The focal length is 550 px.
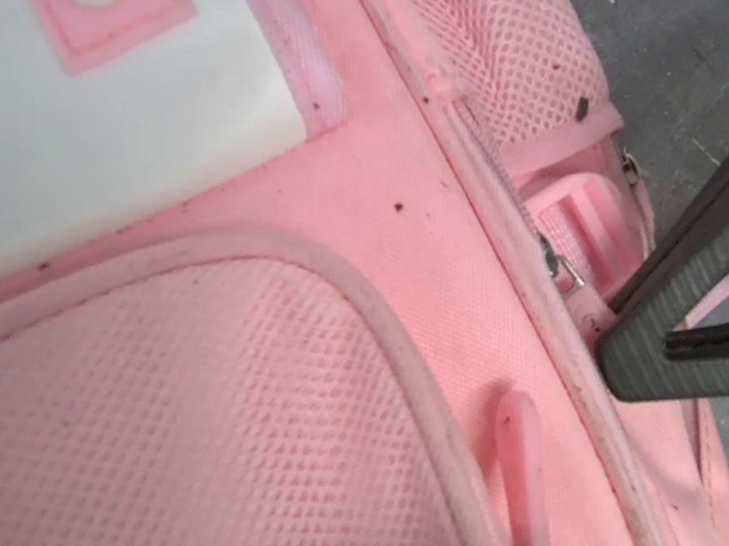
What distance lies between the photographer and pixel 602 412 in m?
0.106

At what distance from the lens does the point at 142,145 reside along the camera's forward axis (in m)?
0.116

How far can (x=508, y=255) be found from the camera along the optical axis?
11.7 centimetres

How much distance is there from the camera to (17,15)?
11.9 cm

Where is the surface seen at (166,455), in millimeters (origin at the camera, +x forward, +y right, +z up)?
(97, -30, -28)

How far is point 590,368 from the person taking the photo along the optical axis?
10.9 centimetres

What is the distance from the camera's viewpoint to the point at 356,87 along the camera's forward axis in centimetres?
12.9

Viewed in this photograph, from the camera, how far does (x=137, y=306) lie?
10.6 cm

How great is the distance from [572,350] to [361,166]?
0.192ft

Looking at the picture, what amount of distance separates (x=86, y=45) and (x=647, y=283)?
0.118 m

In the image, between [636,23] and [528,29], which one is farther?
[636,23]

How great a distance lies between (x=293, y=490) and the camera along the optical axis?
0.305 feet

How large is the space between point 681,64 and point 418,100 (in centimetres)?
15.8

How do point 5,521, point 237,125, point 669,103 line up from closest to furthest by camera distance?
point 5,521 → point 237,125 → point 669,103

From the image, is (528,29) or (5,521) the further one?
(528,29)

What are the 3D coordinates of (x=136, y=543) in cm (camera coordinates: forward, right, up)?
(9.2, -3.3, -3.9)

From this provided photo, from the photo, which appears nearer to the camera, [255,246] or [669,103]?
[255,246]

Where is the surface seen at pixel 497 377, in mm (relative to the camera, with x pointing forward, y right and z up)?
(110, 28, -20)

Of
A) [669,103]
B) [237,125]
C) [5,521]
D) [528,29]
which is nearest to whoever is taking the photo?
[5,521]

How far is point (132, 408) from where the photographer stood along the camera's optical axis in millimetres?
100

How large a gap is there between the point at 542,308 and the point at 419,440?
41 mm

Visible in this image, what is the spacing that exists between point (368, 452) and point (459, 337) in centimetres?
3.1

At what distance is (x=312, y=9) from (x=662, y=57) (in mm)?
162
